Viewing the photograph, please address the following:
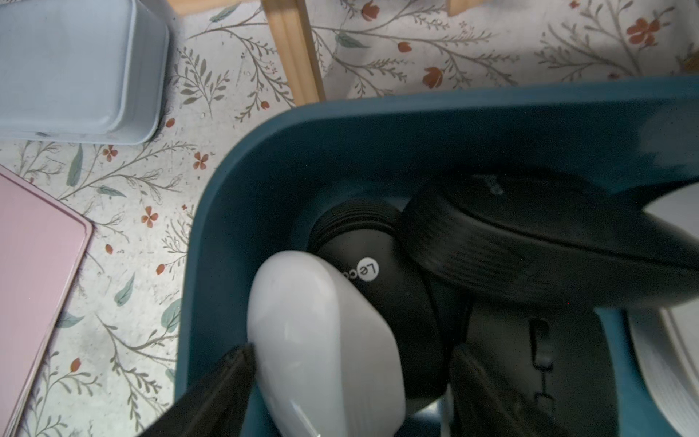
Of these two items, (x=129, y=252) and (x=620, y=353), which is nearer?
(x=620, y=353)

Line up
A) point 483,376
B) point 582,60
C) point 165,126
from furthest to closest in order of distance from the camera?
1. point 165,126
2. point 582,60
3. point 483,376

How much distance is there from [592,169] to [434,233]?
0.078 m

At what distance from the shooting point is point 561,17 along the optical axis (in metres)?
0.125

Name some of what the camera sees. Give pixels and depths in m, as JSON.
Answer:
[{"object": "black mice", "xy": [397, 291], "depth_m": 0.104}, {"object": "pale mouse", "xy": [324, 340], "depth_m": 0.080}]

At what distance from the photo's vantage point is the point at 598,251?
6.8 centimetres

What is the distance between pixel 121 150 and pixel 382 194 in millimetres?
200

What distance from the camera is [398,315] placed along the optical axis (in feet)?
0.341

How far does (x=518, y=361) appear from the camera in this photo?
0.097 metres

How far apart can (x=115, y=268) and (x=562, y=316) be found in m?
0.270

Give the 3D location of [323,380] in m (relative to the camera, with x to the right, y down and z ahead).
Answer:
(-0.008, 0.049, 0.079)

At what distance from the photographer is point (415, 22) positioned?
141mm

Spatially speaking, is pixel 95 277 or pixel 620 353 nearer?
pixel 620 353

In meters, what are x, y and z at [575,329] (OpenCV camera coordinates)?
(0.090, 0.042, 0.097)

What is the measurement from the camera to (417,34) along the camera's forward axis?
0.461 feet

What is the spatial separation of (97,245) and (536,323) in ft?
0.919

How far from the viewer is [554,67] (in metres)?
0.125

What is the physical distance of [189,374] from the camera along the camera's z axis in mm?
86
